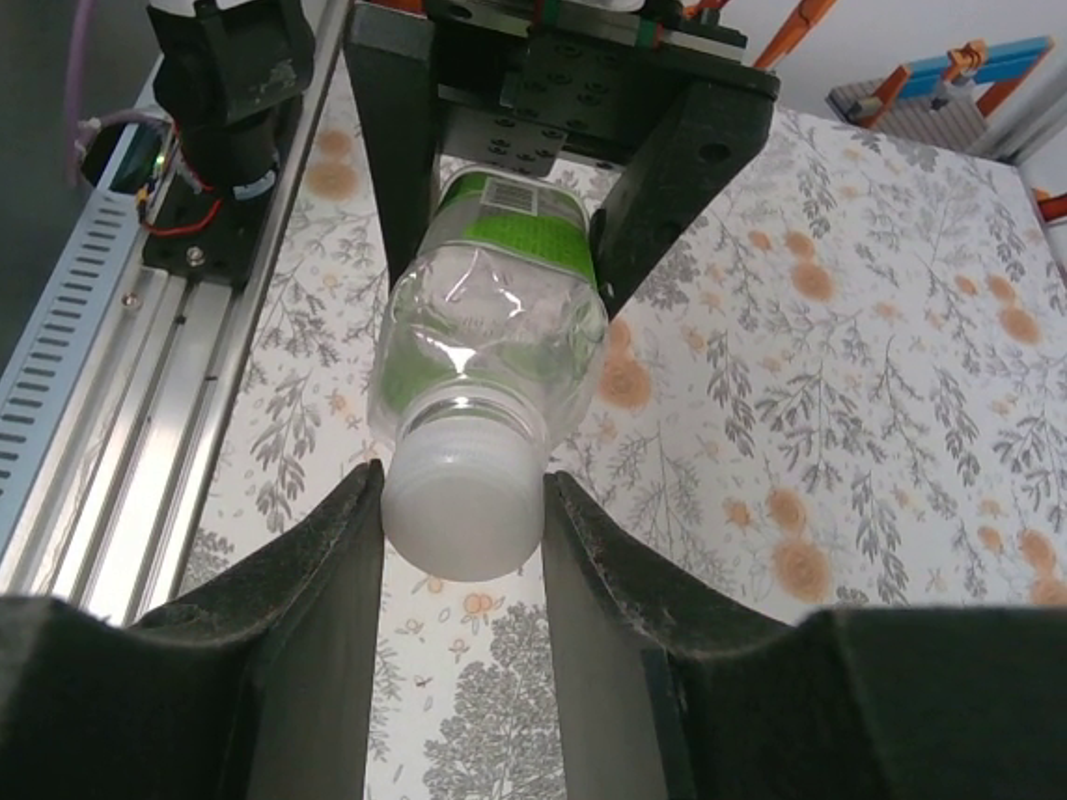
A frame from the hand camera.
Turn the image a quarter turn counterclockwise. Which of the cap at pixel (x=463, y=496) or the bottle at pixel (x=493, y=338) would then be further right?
the cap
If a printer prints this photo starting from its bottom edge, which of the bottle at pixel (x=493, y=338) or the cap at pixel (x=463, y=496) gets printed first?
the cap
